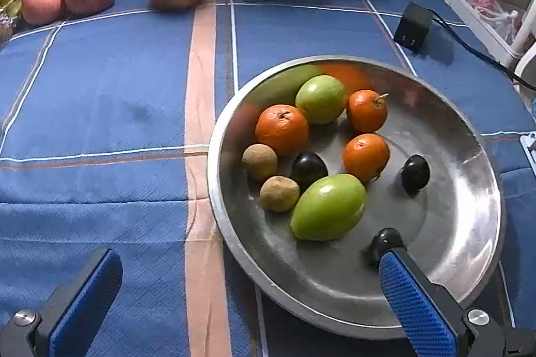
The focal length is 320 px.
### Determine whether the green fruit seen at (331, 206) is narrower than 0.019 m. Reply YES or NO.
NO

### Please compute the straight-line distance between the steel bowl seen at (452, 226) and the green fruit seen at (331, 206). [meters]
The distance is about 0.117 m.

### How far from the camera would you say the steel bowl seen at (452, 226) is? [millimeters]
Close to 211 mm.

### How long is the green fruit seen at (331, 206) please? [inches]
Roughly 2.1 in at its longest.

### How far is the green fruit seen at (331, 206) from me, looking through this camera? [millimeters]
Looks like 187 mm.

